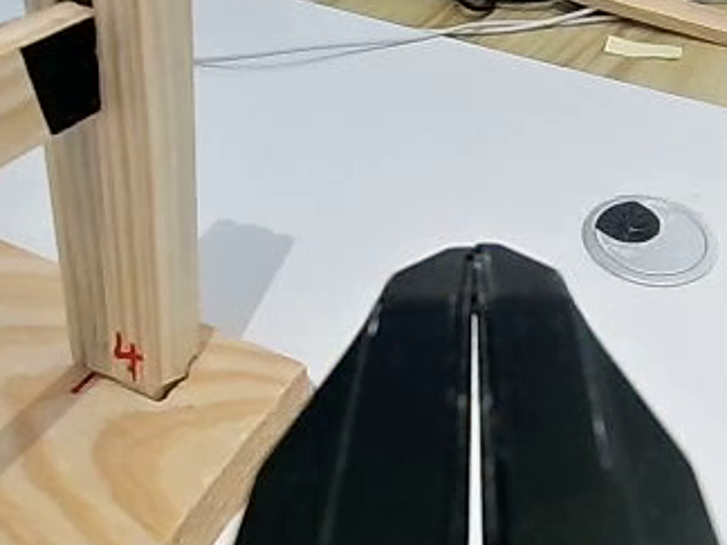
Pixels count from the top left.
Determine the distance from the spot at pixel column 162, row 521 to the spot at pixel column 714, row 279.
A: 37.3 cm
B: 21.6 cm
=> B
Along the viewing direction, how far away is the spot at pixel column 162, row 521?
A: 12.9 cm
B: 8.4 cm
C: 19.8 cm
=> C
Distance from the spot at pixel column 537, row 61 to the spot at pixel column 485, row 173?
A: 11.8 cm
B: 6.0 cm
=> A
Give the depth of the spot at pixel column 292, row 241 relative to the camera.
A: 30.7 cm
B: 19.7 cm
C: 47.8 cm
D: 74.5 cm
=> A
Say whether the spot at pixel column 564, row 133 sits closer to the lens than the spot at pixel column 714, row 279 does.
A: Yes
B: No
=> B
